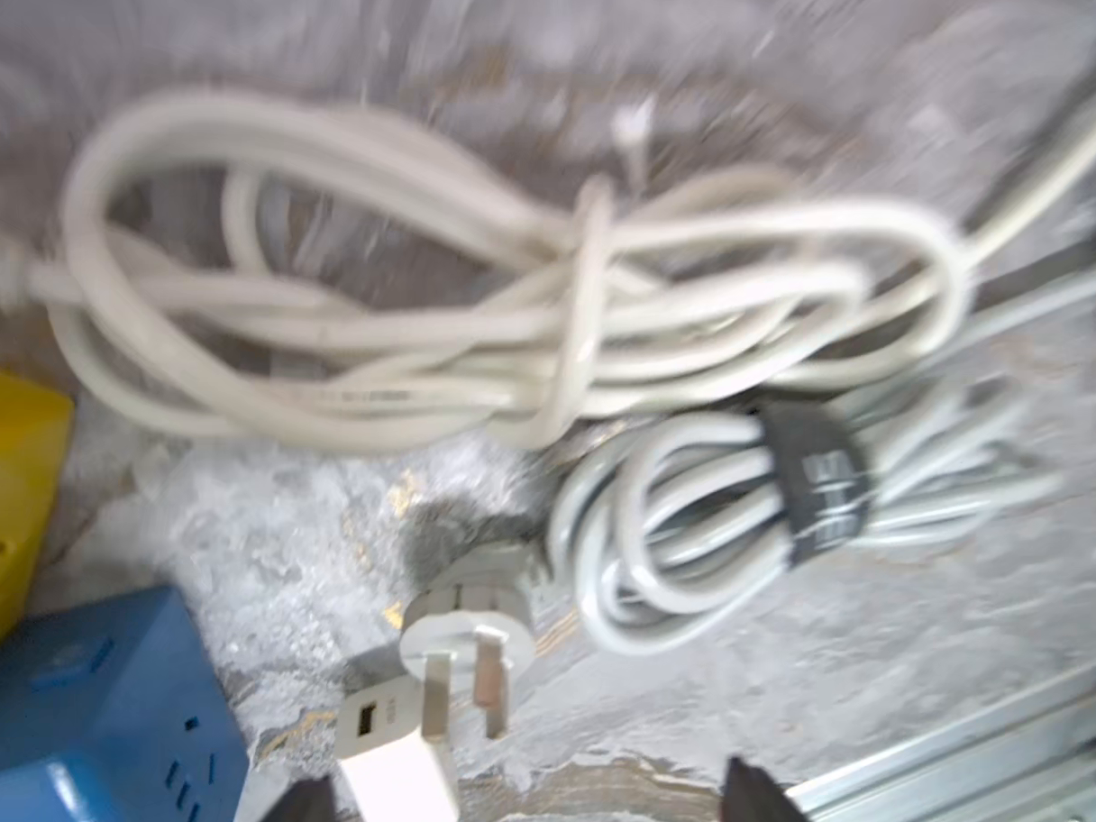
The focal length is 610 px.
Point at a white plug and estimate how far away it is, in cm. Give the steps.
Location: (396, 766)
Edges: (351, 792), (449, 751)
Size in pixels = √((449 − 351)² + (792 − 751)²) = 106 px
Actual size ≈ 2.7 cm
Distance from the camera = focal length × actual size ÷ size in pixels = 610 × 2.7 ÷ 106 = 15.5 cm
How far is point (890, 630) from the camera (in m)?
0.215
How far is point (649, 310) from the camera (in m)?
0.128
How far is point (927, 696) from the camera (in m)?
0.229
